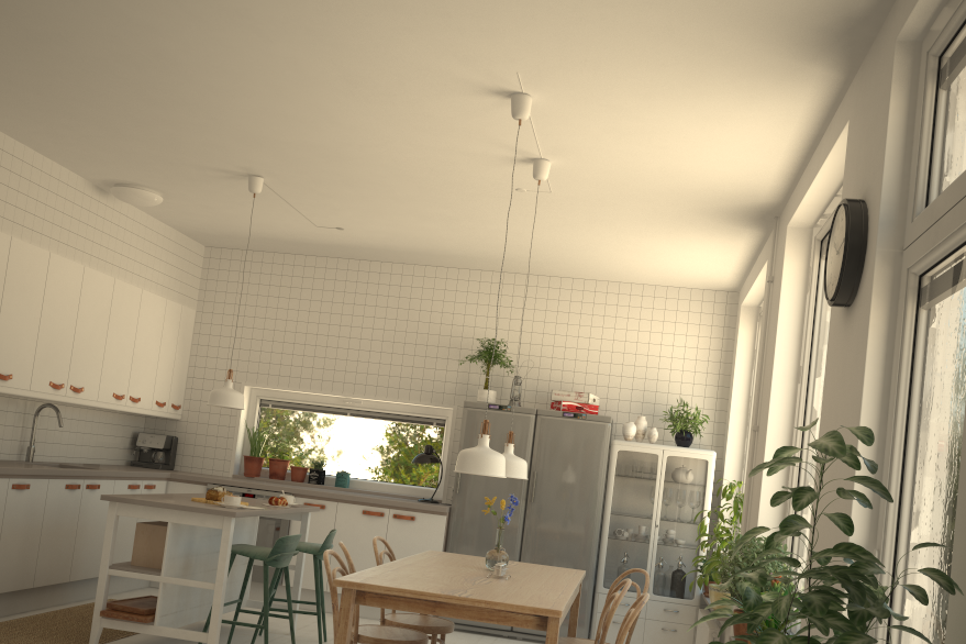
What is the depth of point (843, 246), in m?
3.33
